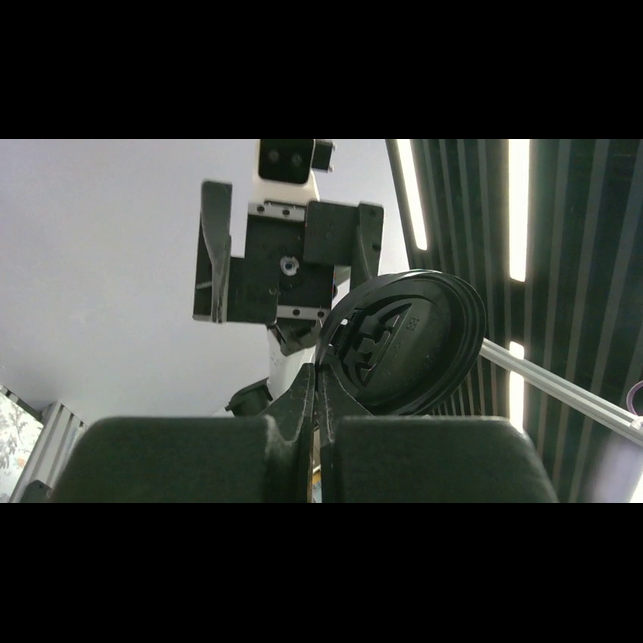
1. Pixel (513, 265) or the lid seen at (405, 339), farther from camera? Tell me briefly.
That's pixel (513, 265).
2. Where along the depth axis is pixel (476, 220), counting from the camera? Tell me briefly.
Roughly 7.8 ft from the viewpoint.
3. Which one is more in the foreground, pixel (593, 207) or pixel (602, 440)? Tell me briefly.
Pixel (593, 207) is in front.
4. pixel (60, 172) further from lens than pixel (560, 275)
nope
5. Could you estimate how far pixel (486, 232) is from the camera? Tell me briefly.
It's about 7.7 ft away.
